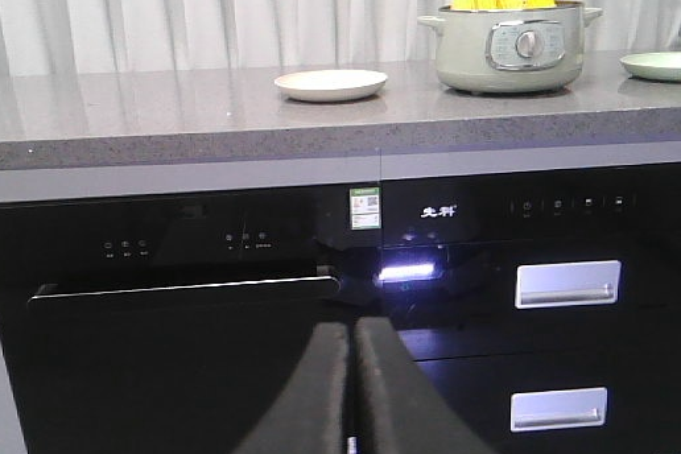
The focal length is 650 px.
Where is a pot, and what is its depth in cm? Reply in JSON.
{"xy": [503, 49], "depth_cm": 100.9}
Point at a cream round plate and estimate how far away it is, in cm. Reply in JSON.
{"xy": [294, 86], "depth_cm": 117.4}
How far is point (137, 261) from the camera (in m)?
0.983
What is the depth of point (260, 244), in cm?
99.1
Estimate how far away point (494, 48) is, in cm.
101.3
